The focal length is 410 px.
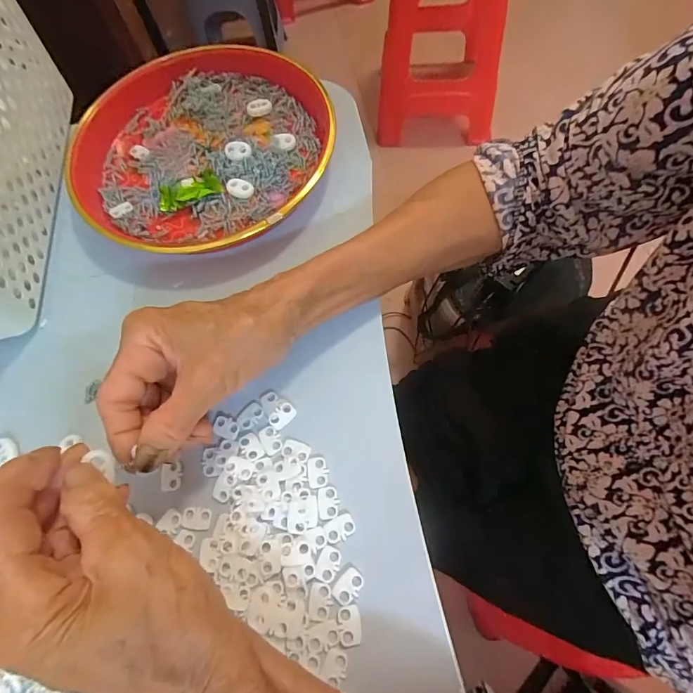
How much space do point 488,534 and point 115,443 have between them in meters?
0.353

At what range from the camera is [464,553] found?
0.416 meters

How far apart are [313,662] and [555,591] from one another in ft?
0.903

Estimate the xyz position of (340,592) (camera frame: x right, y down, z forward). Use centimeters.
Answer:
(-0.3, 13.7, 22.7)

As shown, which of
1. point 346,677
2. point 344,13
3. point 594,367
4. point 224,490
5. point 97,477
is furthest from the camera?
point 344,13

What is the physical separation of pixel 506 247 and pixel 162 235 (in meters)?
0.270

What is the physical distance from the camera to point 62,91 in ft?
1.266

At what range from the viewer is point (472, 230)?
282 millimetres

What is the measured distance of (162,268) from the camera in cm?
32.5

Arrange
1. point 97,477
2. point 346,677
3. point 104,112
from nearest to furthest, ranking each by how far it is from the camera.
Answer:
point 97,477
point 346,677
point 104,112

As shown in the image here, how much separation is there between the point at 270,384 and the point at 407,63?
5.576ft

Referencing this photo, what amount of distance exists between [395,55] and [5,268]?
161.8 cm

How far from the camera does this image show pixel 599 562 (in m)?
0.314

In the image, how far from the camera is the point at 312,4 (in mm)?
1976

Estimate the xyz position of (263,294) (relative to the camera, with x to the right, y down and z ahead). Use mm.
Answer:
(-48, -30, 235)

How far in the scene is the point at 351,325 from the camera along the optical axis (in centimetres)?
29.1

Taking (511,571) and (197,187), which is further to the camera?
(511,571)

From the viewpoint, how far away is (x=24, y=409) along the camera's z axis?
0.952 feet

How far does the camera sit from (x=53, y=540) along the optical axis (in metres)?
0.190

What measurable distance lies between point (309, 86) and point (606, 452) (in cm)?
39.2

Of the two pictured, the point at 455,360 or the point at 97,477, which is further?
the point at 455,360

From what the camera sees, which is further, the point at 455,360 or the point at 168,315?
the point at 455,360

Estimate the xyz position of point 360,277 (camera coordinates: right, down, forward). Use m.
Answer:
(0.009, -0.044, 0.263)
